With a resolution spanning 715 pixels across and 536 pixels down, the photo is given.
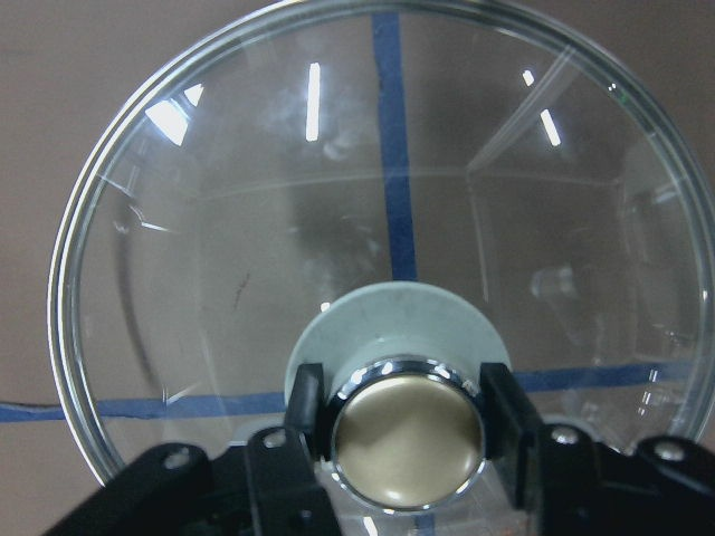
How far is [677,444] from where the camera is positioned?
10.5 cm

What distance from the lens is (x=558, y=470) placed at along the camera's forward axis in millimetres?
94

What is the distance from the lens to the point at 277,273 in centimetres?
21.3

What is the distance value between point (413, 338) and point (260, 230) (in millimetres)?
94

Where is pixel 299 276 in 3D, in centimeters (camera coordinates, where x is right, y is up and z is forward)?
(-2.7, -0.4, 21.3)

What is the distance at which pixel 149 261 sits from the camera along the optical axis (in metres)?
0.205

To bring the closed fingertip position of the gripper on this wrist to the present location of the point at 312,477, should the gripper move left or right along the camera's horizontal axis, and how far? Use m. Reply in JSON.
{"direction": "left", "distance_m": 0.021}

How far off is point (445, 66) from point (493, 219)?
2.37 inches

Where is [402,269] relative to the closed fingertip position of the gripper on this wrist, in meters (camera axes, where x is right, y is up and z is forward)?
(0.003, 0.037, 0.052)

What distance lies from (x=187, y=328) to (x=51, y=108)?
0.101 m

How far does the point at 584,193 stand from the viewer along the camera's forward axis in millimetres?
201

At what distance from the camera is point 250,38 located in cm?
18.3

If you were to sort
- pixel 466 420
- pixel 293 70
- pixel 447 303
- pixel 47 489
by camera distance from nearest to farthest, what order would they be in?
1. pixel 466 420
2. pixel 447 303
3. pixel 293 70
4. pixel 47 489

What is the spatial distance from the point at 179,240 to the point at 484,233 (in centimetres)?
11.9

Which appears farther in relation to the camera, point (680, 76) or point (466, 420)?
point (680, 76)

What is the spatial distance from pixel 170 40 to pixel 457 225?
0.129m

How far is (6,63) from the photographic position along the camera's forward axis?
0.655 ft

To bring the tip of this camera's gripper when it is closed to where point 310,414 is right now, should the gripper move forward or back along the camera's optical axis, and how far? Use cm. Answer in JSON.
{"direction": "back", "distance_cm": 3.6}

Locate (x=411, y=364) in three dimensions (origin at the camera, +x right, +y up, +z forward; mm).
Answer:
(11, -23, 124)

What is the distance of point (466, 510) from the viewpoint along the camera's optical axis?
227mm

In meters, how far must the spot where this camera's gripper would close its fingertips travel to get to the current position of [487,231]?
0.079

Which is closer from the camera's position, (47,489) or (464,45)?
(464,45)

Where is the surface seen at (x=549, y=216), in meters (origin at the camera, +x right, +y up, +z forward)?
(0.071, 0.020, 0.203)

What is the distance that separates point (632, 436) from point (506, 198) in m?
0.112

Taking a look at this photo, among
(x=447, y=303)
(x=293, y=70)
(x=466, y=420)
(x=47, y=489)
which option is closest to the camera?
(x=466, y=420)

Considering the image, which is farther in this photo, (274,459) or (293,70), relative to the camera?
(293,70)

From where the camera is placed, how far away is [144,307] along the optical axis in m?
0.211
